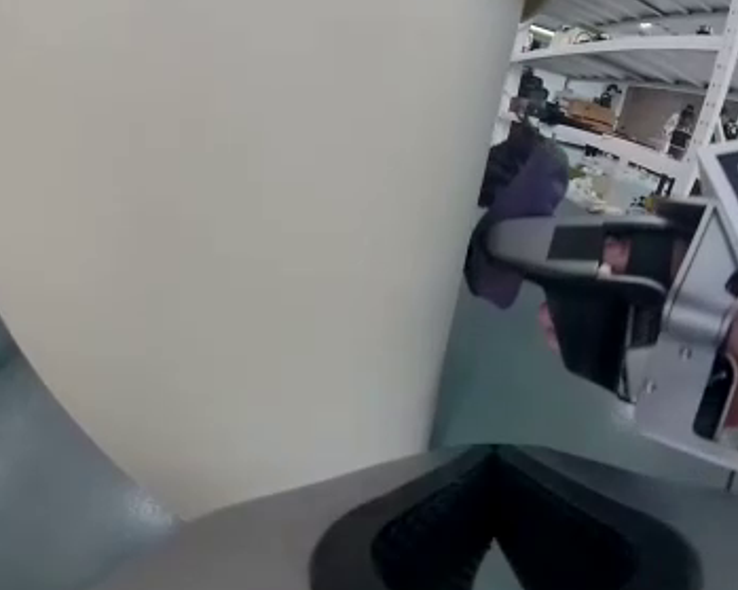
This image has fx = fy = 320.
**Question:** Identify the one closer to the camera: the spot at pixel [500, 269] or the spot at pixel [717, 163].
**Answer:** the spot at pixel [717, 163]

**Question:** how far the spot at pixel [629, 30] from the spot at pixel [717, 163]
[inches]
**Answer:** 101.8 inches

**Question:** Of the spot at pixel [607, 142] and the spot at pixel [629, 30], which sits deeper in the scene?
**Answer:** the spot at pixel [629, 30]

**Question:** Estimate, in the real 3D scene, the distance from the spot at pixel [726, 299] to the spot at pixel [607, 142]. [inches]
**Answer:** 51.0 inches

